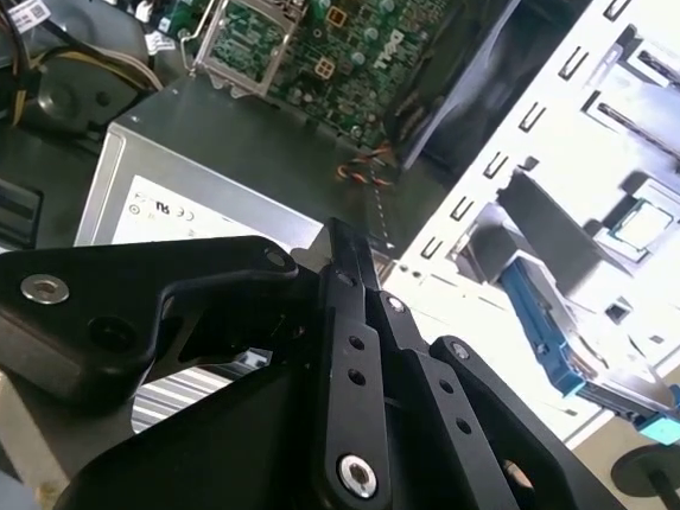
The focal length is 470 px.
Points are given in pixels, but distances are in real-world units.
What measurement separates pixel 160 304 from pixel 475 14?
0.652 feet

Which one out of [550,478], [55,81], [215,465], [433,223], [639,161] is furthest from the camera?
[639,161]

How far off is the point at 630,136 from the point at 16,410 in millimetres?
408

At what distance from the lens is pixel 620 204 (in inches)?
15.08

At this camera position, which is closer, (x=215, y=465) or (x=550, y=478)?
(x=215, y=465)

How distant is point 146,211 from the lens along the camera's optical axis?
0.215 meters

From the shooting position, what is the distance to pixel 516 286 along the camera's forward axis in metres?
0.354

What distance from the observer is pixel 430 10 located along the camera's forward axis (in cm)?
30.3

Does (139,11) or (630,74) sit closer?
(139,11)

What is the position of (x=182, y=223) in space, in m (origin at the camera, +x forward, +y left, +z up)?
(0.219, 0.074, 0.015)

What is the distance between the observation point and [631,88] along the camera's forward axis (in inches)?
13.21

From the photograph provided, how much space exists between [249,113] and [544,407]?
44.2cm

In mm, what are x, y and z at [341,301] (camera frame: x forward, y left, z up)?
(107, 0, -11)

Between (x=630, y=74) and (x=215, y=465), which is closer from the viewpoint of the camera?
(x=215, y=465)

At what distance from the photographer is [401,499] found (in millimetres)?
69

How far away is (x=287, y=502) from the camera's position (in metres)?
0.062

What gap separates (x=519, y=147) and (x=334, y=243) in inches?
3.75

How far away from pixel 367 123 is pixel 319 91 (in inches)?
1.60

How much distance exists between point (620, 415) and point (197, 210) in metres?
0.283

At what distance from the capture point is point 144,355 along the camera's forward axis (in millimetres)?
68

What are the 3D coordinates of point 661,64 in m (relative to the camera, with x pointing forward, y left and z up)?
(0.307, -0.207, 0.123)

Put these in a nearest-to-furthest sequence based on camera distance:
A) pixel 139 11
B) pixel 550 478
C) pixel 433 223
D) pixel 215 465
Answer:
pixel 215 465 < pixel 550 478 < pixel 433 223 < pixel 139 11

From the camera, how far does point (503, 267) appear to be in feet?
1.210
